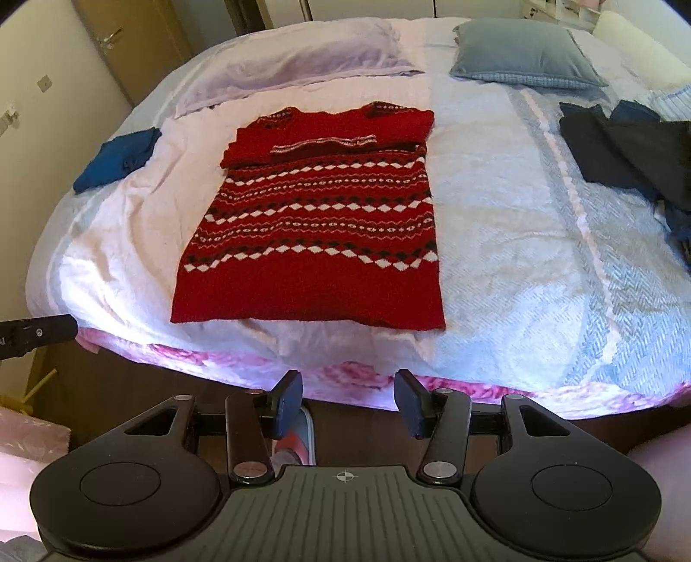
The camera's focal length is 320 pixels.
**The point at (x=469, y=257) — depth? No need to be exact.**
43 cm.

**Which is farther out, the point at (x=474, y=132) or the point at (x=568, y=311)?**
The point at (x=474, y=132).

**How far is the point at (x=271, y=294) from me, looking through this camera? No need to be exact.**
45 cm.

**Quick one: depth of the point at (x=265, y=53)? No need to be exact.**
79 cm.

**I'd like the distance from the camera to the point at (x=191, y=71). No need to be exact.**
103 cm.

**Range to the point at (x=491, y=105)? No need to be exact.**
62 cm.

